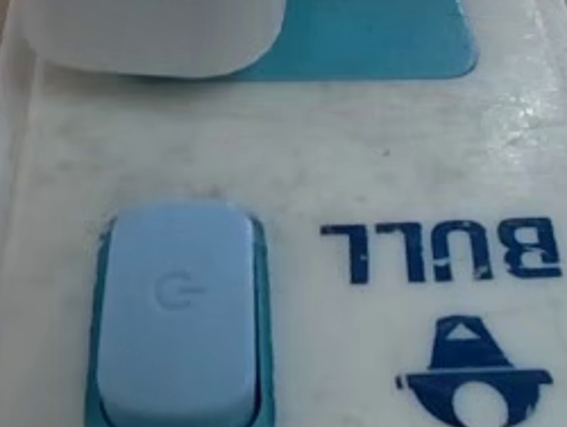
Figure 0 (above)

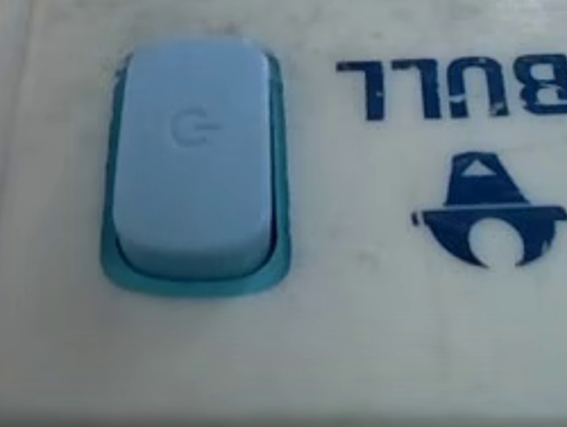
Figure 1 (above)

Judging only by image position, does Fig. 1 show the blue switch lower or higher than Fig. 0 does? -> Higher
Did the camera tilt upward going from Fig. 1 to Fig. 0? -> Yes
